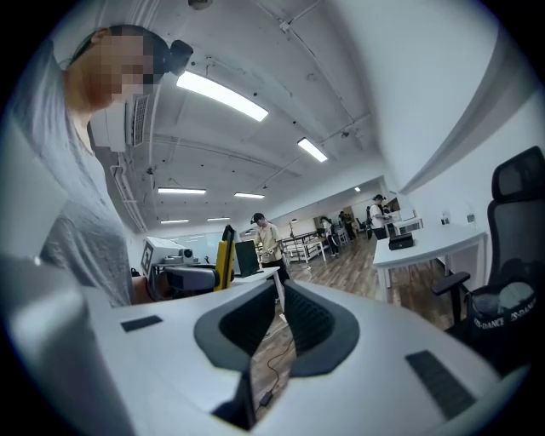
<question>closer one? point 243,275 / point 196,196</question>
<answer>The nearer one is point 243,275.</answer>
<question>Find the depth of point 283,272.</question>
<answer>2.3 metres, roughly.</answer>
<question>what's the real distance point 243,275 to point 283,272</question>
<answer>0.9 metres or so.</answer>
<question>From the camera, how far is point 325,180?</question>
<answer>The camera is 4.3 metres from point 325,180.</answer>
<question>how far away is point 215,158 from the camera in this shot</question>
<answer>3.2 metres or so.</answer>
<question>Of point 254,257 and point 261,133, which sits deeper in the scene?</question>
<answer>I think point 261,133.</answer>
